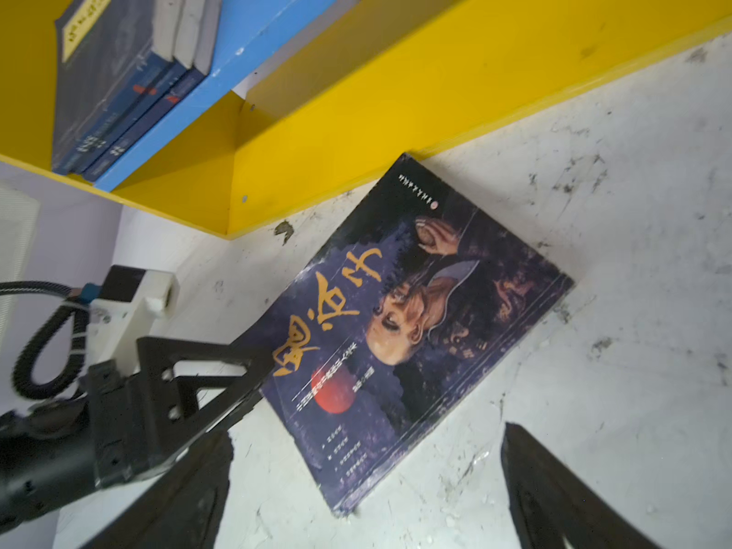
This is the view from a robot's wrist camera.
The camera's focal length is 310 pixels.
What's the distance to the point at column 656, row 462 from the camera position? Approximately 14.6 centimeters.
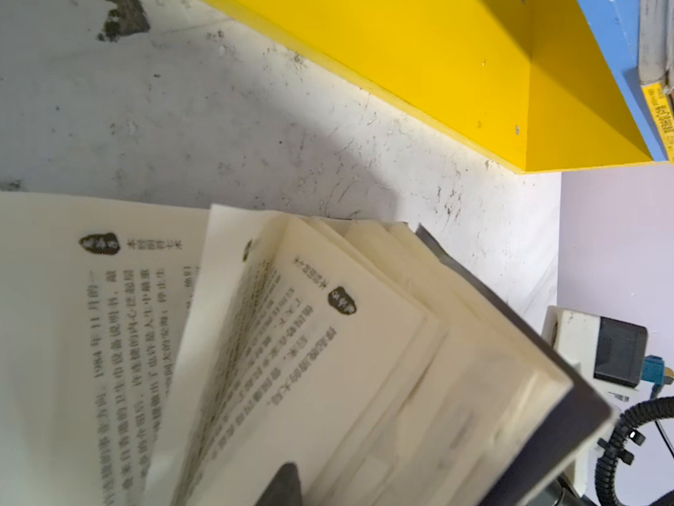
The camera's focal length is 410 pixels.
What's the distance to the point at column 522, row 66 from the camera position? Approximately 41.3 centimeters.
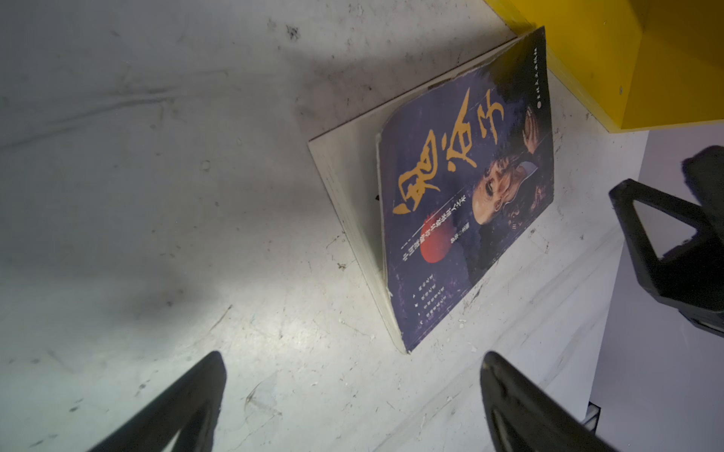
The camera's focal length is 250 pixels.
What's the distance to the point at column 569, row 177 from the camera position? Approximately 29.8 centimeters.
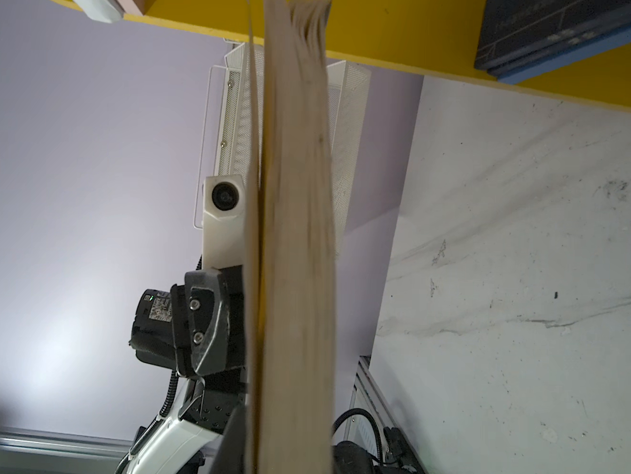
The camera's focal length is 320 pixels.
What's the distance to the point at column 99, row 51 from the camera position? Approximately 59.4 centimeters.
